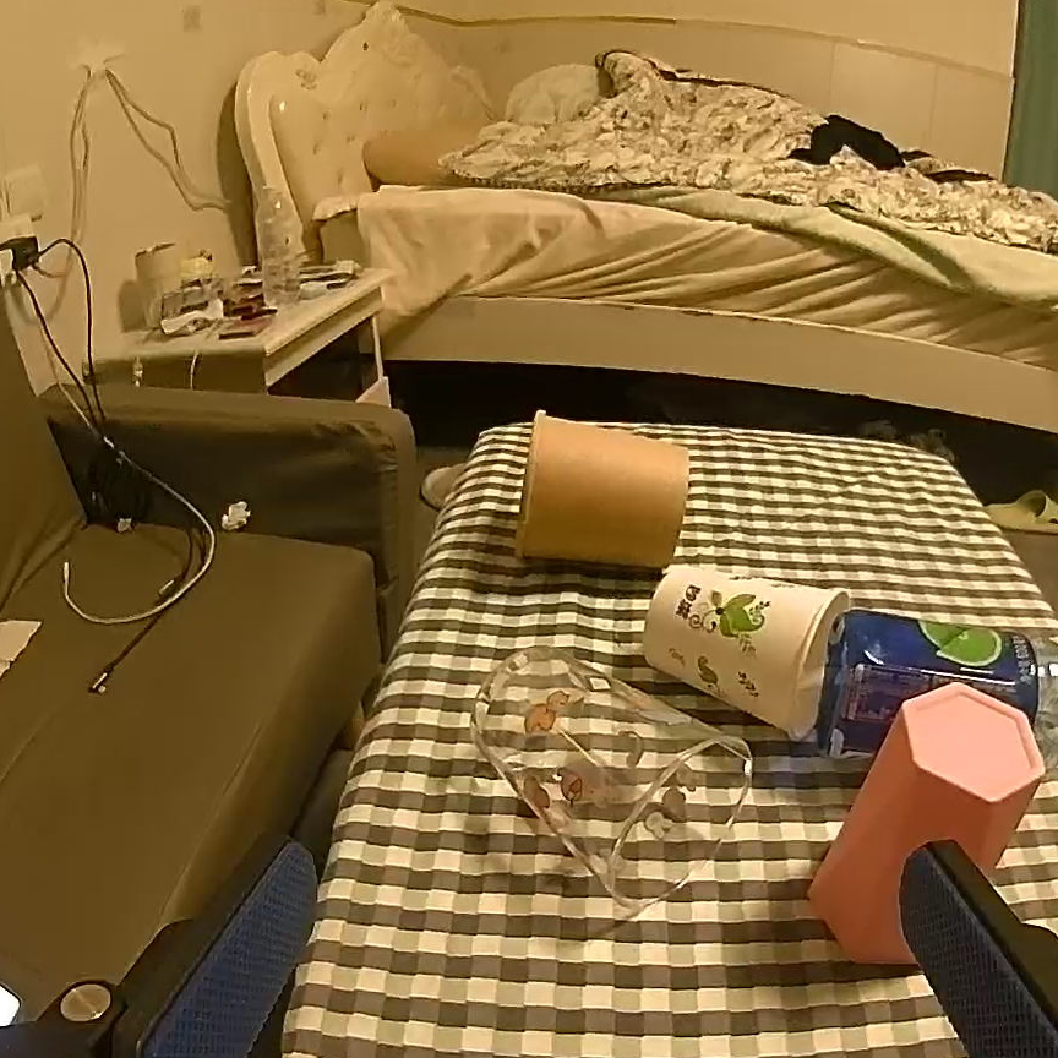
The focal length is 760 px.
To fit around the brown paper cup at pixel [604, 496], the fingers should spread 0.086 meters.
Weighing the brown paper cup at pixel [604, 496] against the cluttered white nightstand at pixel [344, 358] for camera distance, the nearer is the brown paper cup.
